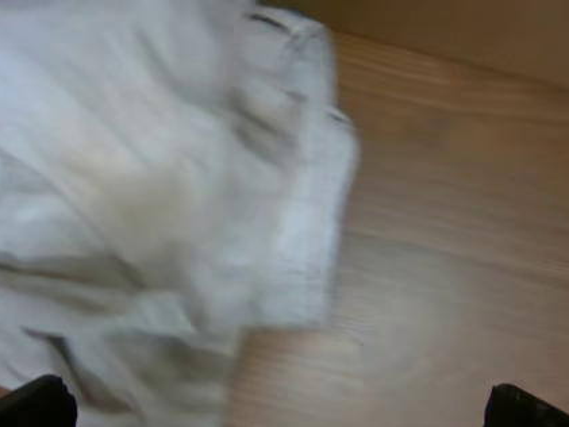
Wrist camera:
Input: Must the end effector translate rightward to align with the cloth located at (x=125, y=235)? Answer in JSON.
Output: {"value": false}
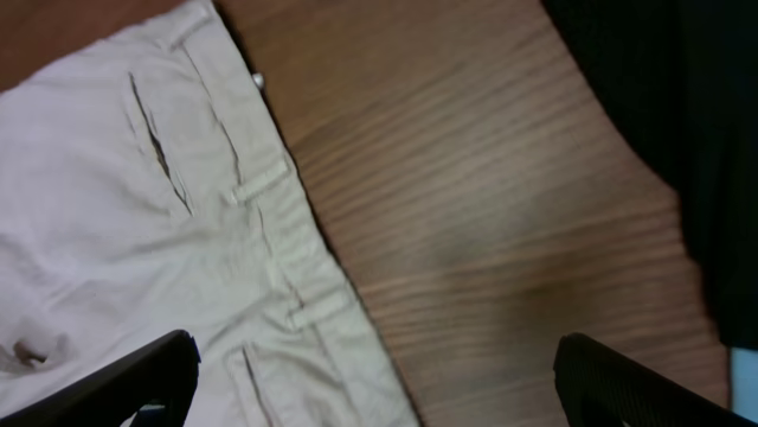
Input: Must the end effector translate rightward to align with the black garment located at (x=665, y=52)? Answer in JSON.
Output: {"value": true}
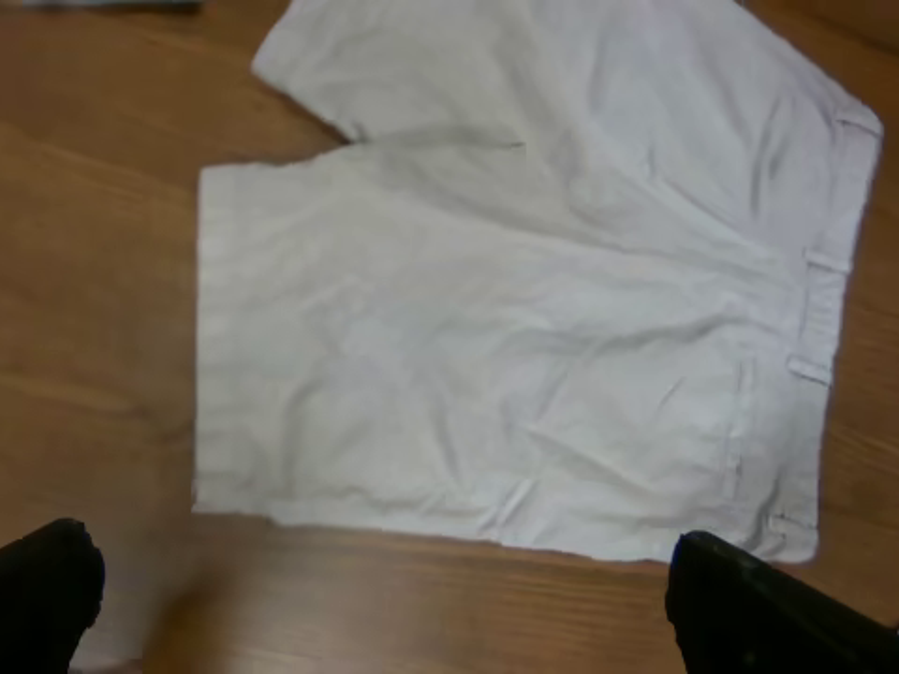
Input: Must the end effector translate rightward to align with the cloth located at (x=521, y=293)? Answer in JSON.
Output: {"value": true}
